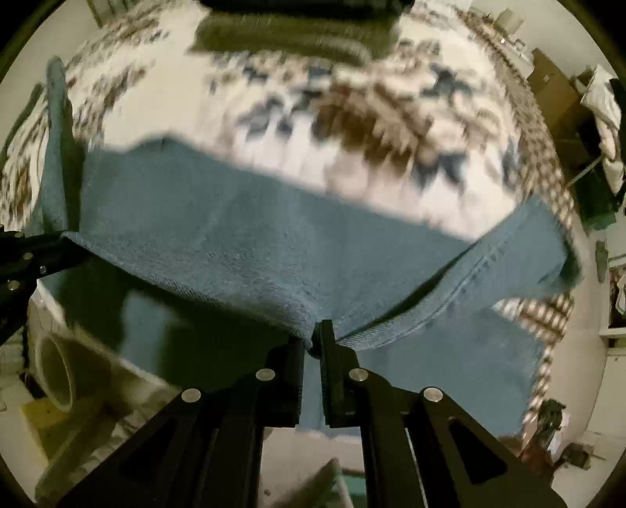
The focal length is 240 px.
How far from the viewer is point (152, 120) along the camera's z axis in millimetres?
180

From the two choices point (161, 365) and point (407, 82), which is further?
point (407, 82)

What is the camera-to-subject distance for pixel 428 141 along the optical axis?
195 millimetres

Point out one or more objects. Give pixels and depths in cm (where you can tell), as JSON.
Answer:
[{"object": "blanket", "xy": [187, 97], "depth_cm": 18.5}, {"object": "pale tube", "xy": [58, 375]}]

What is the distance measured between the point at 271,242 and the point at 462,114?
0.28m

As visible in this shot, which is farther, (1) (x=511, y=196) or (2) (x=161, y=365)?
(1) (x=511, y=196)

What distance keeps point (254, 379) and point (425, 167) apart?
212 millimetres

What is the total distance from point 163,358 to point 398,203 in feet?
0.72

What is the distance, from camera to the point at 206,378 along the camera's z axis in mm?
141

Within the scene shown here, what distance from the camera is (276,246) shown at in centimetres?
15.7

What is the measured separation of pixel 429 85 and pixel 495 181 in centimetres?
14.6

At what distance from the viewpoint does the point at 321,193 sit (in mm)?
180

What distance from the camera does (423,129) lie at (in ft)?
0.65

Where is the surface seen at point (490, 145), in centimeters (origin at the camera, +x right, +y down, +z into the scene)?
(21.6, -14.5, 20.4)

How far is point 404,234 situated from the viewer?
0.581ft

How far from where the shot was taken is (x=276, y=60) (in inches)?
7.83

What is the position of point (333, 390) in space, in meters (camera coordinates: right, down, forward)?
(0.007, 0.041, 0.069)
